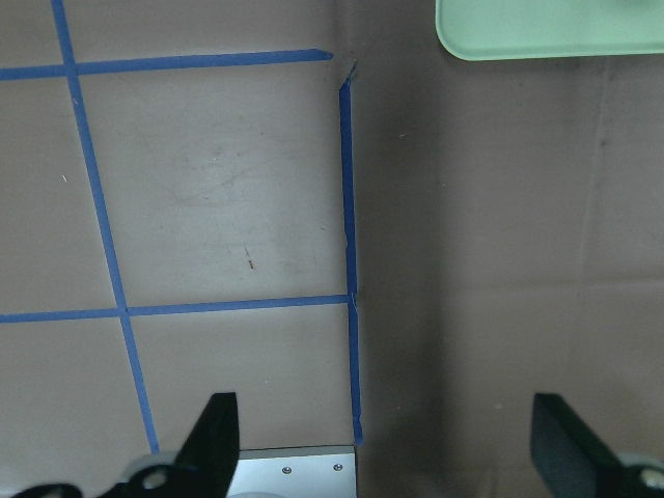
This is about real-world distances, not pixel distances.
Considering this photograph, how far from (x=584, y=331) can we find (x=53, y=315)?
571 mm

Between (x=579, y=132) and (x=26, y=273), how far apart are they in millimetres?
565

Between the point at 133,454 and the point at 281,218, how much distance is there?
34.0cm

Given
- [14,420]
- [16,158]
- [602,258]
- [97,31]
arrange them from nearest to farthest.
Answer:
1. [97,31]
2. [16,158]
3. [602,258]
4. [14,420]

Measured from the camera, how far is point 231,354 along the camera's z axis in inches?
20.56

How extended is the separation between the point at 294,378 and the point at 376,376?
9.2cm

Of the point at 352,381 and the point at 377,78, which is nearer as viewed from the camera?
the point at 377,78

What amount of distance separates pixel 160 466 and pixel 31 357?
50.1 centimetres

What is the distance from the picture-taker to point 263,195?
467 millimetres

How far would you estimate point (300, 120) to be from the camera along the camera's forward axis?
446mm

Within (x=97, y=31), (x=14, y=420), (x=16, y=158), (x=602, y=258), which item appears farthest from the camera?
(x=14, y=420)

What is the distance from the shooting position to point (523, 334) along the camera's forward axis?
1.733ft

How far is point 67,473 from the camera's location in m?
0.567

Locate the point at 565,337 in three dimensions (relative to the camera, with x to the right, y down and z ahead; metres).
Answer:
(0.254, 0.099, 0.532)

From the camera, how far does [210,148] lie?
0.451 metres

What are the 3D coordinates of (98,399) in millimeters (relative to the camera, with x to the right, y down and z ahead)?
(-267, 170, 535)

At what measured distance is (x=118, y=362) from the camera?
52.1 cm

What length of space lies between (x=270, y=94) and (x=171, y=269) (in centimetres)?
20.0

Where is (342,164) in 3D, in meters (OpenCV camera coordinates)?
(0.006, -0.080, 0.461)

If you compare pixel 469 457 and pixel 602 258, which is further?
pixel 469 457

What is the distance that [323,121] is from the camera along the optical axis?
0.448 metres

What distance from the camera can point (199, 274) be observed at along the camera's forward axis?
0.491m

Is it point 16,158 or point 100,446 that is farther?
point 100,446
